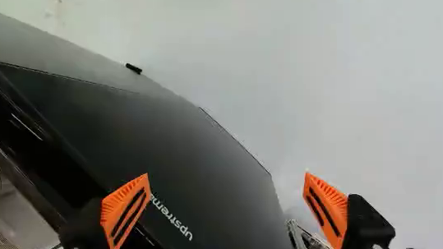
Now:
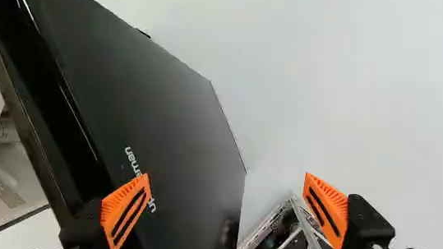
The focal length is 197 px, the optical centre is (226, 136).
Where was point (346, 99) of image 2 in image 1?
[334, 116]
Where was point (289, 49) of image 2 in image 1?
[274, 73]
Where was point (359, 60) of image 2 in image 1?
[343, 78]
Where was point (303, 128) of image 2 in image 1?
[295, 148]
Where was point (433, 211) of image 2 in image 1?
[435, 222]
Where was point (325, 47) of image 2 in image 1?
[309, 68]
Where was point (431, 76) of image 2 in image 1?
[416, 88]
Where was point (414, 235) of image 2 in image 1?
[419, 247]
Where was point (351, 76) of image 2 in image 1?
[337, 94]
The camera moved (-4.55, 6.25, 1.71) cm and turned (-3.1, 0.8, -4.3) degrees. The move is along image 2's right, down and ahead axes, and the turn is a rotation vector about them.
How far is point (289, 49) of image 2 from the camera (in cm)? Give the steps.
In image 1: (274, 73)
Lens distortion: small
With the camera's turn undone = (274, 73) rotated by (3.1, -0.8, 4.3) degrees = (277, 65)
Parallax in y = 65 − 49 = 16 px
Pixels from centre = 65 − 136 = -71 px
Depth = (focal length × move down − pixels from centre × move ahead) ÷ parallax = (197 × 6.25 − (-71) × 1.71) ÷ 16 = (1231.25 − (-121.41)) ÷ 16 = 1352.66 ÷ 16 = 84.5 cm
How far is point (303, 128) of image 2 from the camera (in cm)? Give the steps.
In image 1: (295, 148)
Lens distortion: small
With the camera's turn undone = (295, 148) rotated by (3.1, -0.8, 4.3) degrees = (291, 142)
Parallax in y = 142 − 128 = 14 px
Pixels from centre = 142 − 136 = 6 px
Depth = (focal length × move down − pixels from centre × move ahead) ÷ parallax = (197 × 6.25 − 6 × 1.71) ÷ 14 = (1231.25 − 10.26) ÷ 14 = 1220.99 ÷ 14 = 87.2 cm
